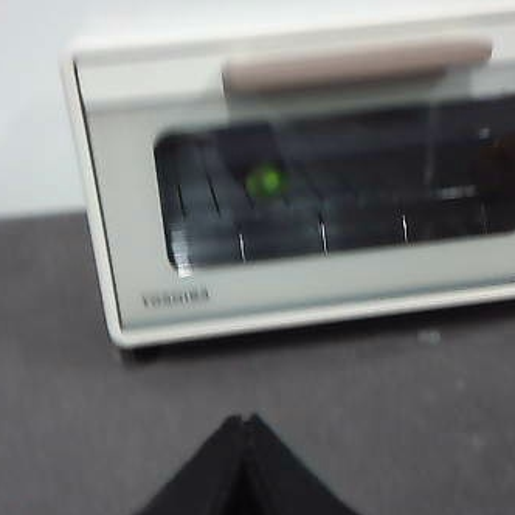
Question: What vertical jog, in the gripper's frame, puts the fingertips in line with the cream-white toaster oven at (501,137) in m?
Answer: You need 0.015 metres up.

Question: how much to nudge the hand left or right for the cream-white toaster oven at (501,137)
(Unit: m)
Answer: My estimate is 0.150 metres right.

Question: Would the cream-white toaster oven at (501,137) remain out ahead of the end effector after it moves 0.1 metres forward? (yes/no)
Answer: yes

